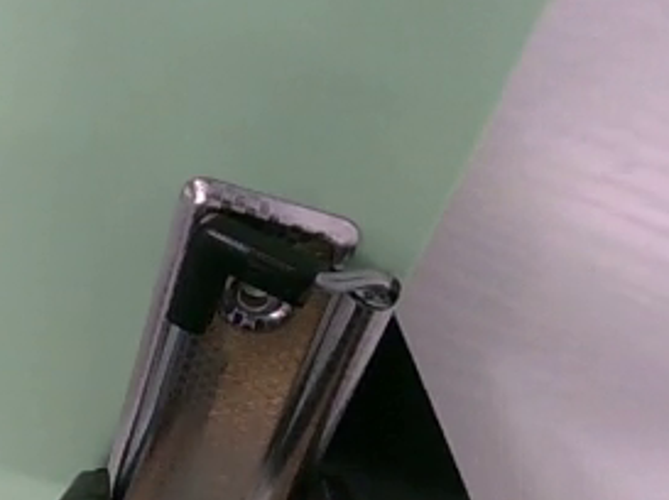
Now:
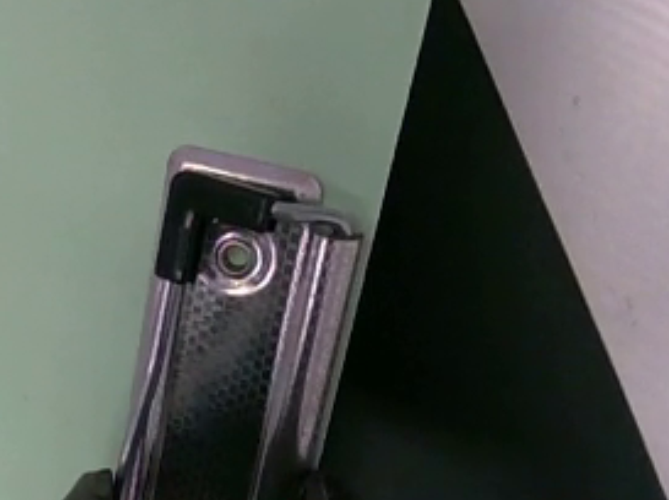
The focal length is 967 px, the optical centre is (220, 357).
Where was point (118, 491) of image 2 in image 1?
on the gripper
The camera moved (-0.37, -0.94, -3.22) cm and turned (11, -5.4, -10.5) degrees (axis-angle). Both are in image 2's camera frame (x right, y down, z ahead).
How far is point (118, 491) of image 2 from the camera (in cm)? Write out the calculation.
Same point in image 1: it moves with the camera, so can't triangulate
Depth by eye ≈ 14.5 cm
